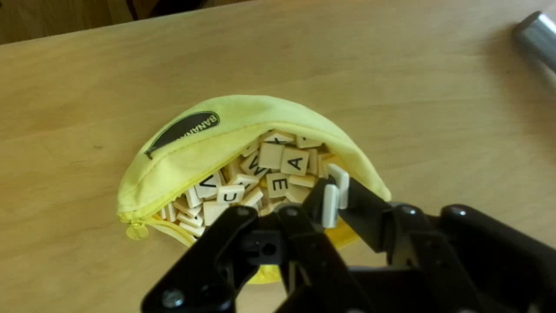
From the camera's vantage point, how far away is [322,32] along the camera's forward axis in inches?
9.53

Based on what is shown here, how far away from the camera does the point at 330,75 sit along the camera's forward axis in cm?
24.9

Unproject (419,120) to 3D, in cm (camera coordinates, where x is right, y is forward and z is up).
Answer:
(11.6, 26.5, 3.2)

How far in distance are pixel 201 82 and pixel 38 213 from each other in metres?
0.156

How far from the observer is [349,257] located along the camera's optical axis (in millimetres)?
93

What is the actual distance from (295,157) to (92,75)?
15.6cm

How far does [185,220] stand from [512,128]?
28.3cm

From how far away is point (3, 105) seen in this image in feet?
0.733

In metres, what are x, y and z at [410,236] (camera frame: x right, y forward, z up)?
(0.042, 0.103, -0.025)

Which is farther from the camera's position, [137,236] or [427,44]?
[427,44]

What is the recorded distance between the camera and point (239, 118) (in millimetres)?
205

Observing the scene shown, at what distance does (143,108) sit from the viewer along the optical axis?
235 millimetres

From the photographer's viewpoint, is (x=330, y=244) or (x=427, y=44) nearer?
(x=330, y=244)

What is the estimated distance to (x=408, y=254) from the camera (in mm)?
97

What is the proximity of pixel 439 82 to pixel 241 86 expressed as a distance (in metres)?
0.161

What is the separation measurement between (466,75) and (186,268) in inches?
10.50

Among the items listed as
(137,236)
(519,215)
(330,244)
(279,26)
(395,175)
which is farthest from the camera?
(519,215)

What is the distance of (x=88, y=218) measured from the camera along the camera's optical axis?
0.244 m

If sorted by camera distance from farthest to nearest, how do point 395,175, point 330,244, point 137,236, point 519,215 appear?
point 519,215 → point 395,175 → point 137,236 → point 330,244

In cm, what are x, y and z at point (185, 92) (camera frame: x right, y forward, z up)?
(-7.1, 23.7, 4.9)

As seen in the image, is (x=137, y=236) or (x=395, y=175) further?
(x=395, y=175)

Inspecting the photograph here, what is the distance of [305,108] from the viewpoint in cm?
21.8

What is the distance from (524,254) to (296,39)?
0.196m
